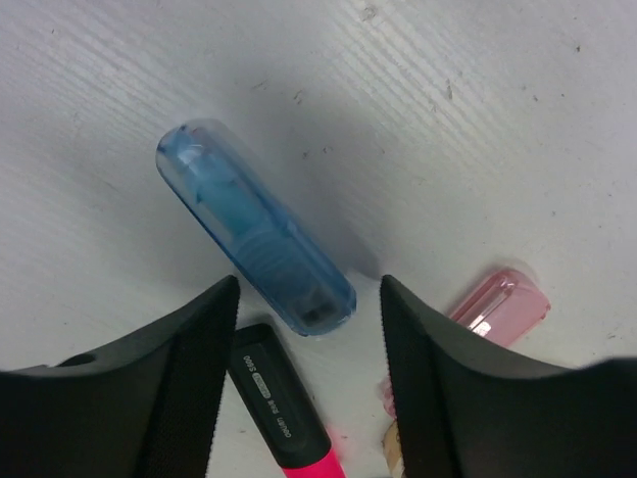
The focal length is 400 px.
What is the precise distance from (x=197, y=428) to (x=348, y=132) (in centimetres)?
9.7

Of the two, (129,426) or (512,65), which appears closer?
(129,426)

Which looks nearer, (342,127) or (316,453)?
(342,127)

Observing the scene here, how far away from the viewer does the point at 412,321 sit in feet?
0.325

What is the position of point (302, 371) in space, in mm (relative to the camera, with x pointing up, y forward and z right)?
(-58, 174, -7)

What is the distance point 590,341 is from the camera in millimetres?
175

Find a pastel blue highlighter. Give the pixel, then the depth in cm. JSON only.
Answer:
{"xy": [253, 237], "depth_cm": 12.9}

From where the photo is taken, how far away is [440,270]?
15.3 cm

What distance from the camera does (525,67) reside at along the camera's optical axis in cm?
12.1

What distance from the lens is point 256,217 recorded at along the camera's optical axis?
12.7 cm

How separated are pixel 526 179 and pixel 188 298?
0.433 feet

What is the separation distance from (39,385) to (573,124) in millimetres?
155

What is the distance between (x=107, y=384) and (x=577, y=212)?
6.18 inches

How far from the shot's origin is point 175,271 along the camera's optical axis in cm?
14.8

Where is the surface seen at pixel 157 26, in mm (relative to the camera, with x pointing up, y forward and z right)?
(60, 112, -45)

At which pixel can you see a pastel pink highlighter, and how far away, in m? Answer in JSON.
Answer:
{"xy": [500, 302], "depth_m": 0.149}

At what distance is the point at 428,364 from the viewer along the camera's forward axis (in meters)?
0.077

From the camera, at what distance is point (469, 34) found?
4.58 inches

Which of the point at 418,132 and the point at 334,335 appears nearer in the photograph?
the point at 418,132
